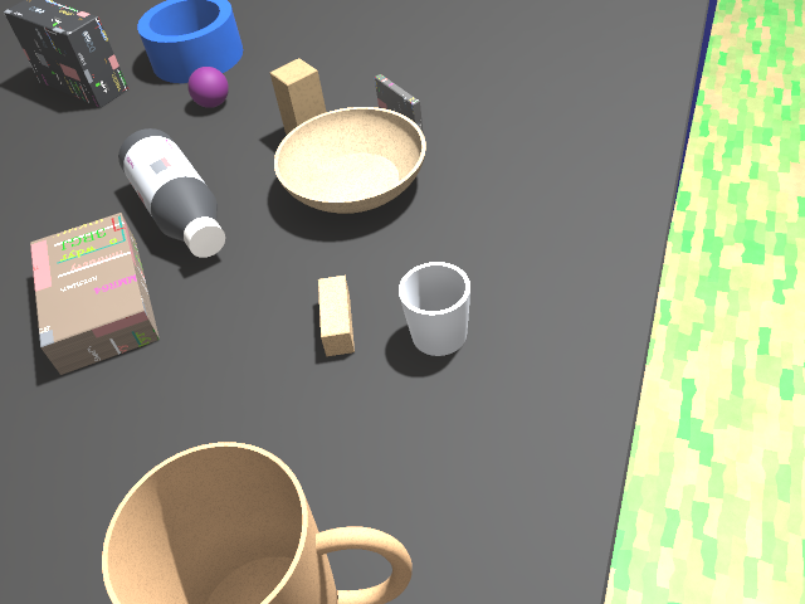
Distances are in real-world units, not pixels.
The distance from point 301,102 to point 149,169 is 14.8 cm.
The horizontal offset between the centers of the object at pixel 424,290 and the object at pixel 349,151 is 18.9 cm.
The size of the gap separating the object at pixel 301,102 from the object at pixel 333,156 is 1.5 cm.
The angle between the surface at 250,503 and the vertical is 2 degrees.
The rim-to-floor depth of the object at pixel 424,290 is 4.5 cm.
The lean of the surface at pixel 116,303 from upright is 90 degrees.
